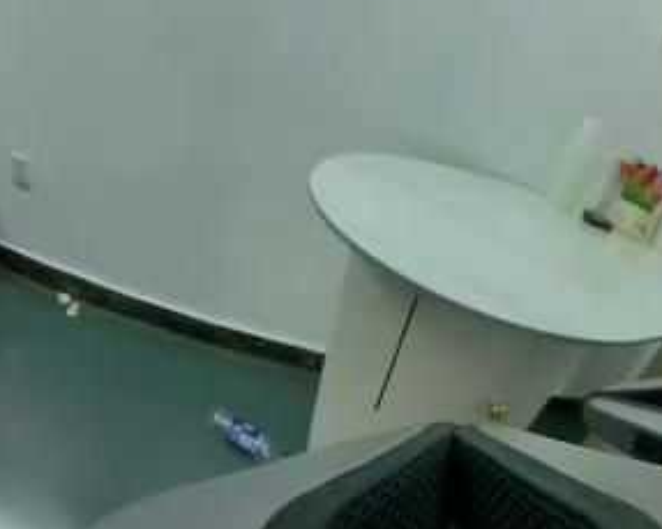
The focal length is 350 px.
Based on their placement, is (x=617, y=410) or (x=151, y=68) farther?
(x=151, y=68)

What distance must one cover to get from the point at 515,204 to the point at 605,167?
35.0 centimetres

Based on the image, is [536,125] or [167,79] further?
[167,79]

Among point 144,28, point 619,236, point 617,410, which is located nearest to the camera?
point 617,410

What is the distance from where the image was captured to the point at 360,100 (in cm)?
72.6

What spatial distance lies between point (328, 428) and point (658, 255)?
0.809 metres

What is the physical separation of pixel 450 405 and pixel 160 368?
3.016ft

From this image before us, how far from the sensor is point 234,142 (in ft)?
2.711

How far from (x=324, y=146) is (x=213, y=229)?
37.3 cm

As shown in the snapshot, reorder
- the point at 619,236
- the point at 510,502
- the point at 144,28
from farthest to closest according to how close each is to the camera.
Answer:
the point at 144,28
the point at 619,236
the point at 510,502

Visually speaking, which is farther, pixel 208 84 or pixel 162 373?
pixel 162 373

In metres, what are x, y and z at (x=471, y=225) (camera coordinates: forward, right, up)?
(0.407, 0.173, 0.050)

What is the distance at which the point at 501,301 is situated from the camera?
0.261 m

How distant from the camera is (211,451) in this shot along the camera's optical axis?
845 mm

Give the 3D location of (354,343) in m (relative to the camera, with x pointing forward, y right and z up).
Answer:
(0.488, 0.030, -0.110)

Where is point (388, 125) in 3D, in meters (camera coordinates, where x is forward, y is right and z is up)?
(0.737, 0.117, 0.308)

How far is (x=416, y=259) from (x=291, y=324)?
78.3cm

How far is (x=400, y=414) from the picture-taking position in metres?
0.439

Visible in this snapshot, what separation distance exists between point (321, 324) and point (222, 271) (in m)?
0.312

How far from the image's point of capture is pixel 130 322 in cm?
114.4

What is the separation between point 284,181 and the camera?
2.772 ft

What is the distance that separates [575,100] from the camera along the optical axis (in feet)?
2.002

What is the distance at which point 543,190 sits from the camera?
719 millimetres
